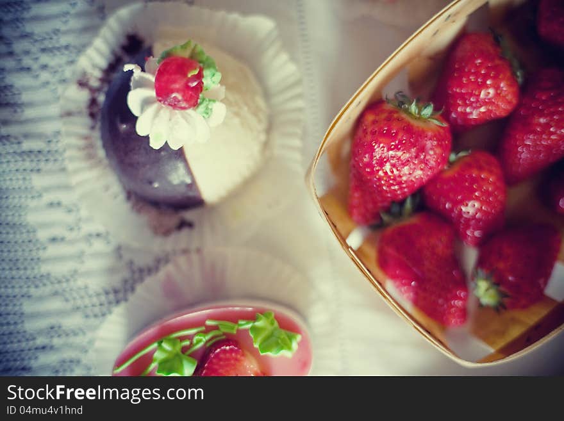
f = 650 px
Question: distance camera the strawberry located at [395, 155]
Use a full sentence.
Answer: The range from the camera to the strawberry located at [395, 155] is 21.2 cm.

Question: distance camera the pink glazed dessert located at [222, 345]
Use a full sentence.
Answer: The range from the camera to the pink glazed dessert located at [222, 345] is 23.1 cm.

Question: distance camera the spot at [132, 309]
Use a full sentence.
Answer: The range from the camera to the spot at [132, 309] is 25.2 cm.

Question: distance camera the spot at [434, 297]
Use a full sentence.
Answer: The range from the camera to the spot at [434, 297] is 22.1 cm.

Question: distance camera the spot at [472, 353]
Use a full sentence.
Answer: The range from the camera to the spot at [472, 353] is 22.1 cm.

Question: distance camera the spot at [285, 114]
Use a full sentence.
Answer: The range from the camera to the spot at [285, 114] is 25.3 cm.

